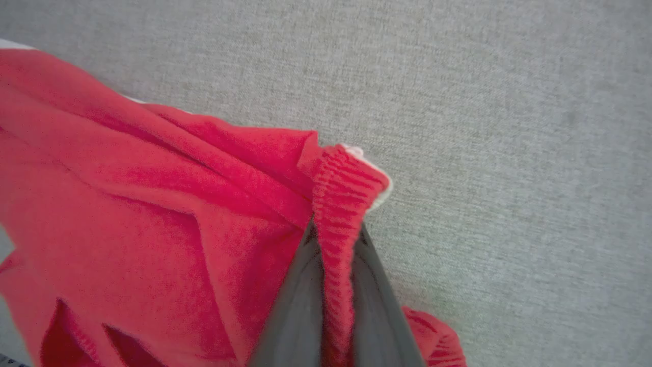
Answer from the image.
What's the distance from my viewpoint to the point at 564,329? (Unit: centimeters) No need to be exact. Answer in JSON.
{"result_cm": 10}
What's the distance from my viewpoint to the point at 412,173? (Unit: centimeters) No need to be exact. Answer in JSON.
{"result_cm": 11}
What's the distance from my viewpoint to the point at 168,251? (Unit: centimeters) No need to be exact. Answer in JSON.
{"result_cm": 11}
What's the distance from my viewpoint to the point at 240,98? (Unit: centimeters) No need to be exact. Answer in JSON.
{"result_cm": 12}
